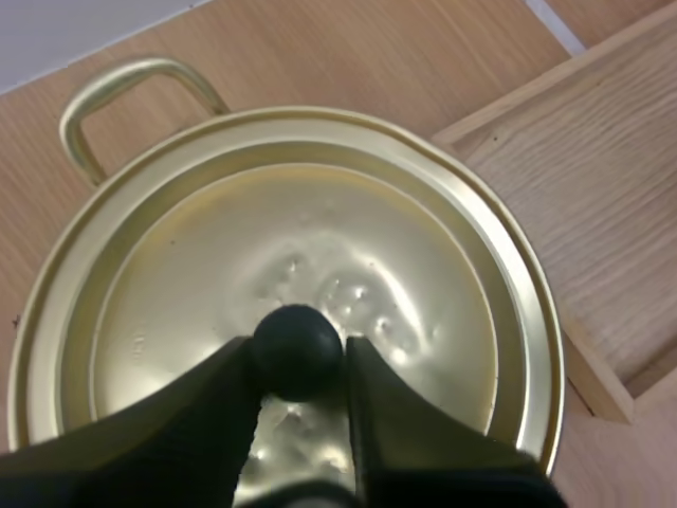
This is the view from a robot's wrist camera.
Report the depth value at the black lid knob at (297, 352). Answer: About 11 centimetres from the camera.
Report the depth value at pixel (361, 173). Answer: About 14 centimetres from the camera.
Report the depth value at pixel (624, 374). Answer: About 20 centimetres from the camera.
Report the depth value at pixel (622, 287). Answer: About 21 centimetres from the camera.
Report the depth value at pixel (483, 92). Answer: About 24 centimetres from the camera.
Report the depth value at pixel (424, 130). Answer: About 23 centimetres from the camera.
